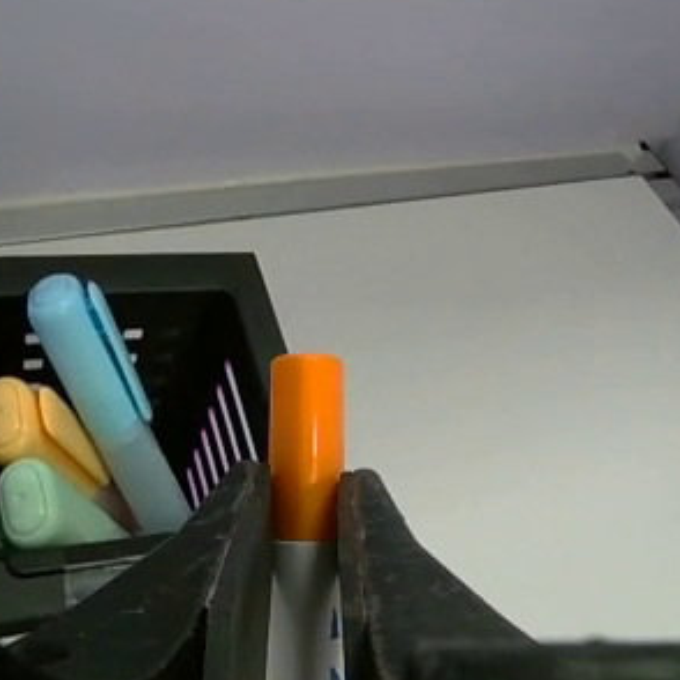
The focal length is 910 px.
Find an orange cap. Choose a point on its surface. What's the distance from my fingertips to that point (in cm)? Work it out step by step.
Where the fingertips would meet: pixel (306, 484), depth ≈ 14.9 cm
Orange cap: pixel (306, 424), depth ≈ 14.5 cm
Forward = object depth - fingertip depth = 14.5 - 14.9 = -0.4 cm
Right of the fingertips ≈ 0.0 cm
Down from the fingertips ≈ -1.0 cm
Total distance = sqrt(forward^2 + right^2 + down^2) = sqrt((-0.4)^2 + 0.0^2 + (-1.0)^2) = 1.1 cm
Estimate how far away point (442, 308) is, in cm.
48.7
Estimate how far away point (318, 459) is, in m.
0.144
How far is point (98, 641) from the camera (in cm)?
7.7
